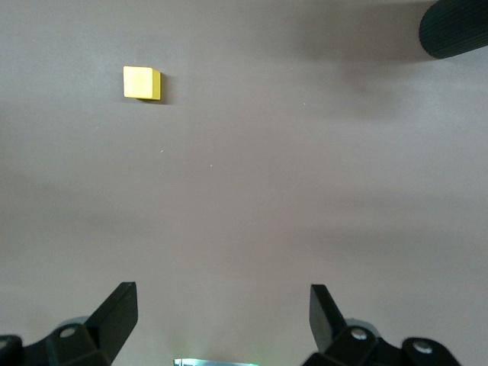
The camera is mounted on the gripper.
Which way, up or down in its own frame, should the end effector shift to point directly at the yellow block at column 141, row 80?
Up
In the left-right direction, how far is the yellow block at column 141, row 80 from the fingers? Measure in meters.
Left: 0.159 meters
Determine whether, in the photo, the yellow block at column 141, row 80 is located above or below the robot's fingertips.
Above
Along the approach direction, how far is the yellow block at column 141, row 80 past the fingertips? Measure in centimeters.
Approximately 35.0 centimeters
